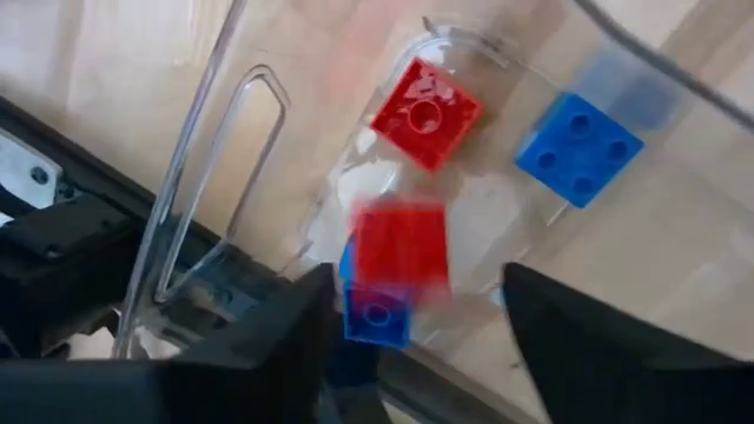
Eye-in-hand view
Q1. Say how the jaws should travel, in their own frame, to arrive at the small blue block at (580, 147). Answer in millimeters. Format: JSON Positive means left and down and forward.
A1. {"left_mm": -61, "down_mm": -32, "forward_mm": 39}

